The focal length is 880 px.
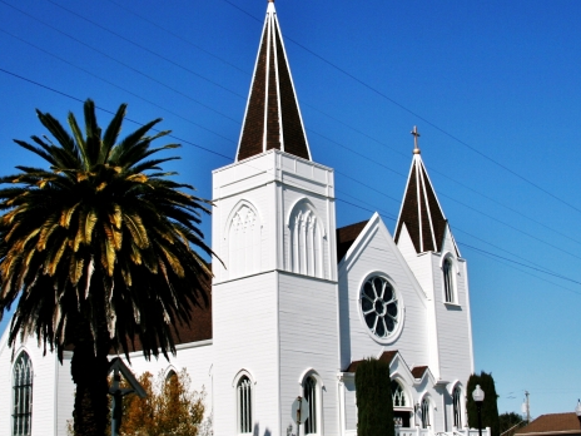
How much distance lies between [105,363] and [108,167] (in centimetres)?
594

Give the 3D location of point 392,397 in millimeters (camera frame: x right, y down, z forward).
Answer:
(4271, 7522, 36858)

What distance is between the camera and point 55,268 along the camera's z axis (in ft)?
81.9

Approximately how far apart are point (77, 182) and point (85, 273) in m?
2.79

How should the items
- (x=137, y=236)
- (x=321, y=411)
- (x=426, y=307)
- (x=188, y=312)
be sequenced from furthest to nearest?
(x=426, y=307) → (x=321, y=411) → (x=188, y=312) → (x=137, y=236)

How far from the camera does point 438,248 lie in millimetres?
45032

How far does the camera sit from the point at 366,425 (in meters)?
34.5

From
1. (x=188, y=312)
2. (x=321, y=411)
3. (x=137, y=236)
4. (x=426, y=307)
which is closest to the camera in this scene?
(x=137, y=236)

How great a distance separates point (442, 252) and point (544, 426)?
67.6ft

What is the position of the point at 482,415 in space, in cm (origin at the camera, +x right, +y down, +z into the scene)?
(898, 922, 4102)

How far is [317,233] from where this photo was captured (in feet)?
124

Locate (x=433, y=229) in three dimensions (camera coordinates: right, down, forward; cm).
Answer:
(736, 61, 4523)

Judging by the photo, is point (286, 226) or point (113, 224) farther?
point (286, 226)

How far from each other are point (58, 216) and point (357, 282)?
56.6 feet

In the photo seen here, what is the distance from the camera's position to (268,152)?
36599 mm

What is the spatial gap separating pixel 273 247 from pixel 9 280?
12.2m

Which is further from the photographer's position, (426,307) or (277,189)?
(426,307)

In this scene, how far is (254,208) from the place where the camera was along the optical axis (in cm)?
3681

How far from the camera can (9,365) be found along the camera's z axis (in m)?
46.0

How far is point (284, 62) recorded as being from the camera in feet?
135

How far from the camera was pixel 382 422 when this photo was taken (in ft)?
113

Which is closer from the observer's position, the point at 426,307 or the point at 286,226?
the point at 286,226

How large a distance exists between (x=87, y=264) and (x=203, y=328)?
1565 cm
